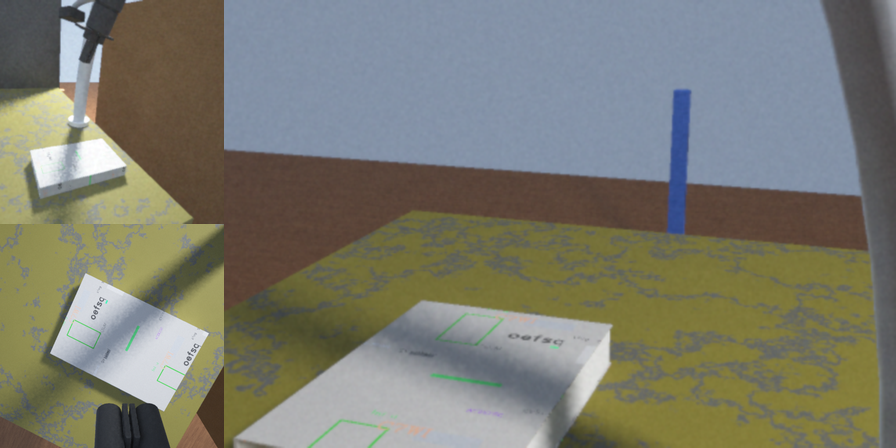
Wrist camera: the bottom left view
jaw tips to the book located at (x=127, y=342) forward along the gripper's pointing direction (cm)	25
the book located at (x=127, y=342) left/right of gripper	right
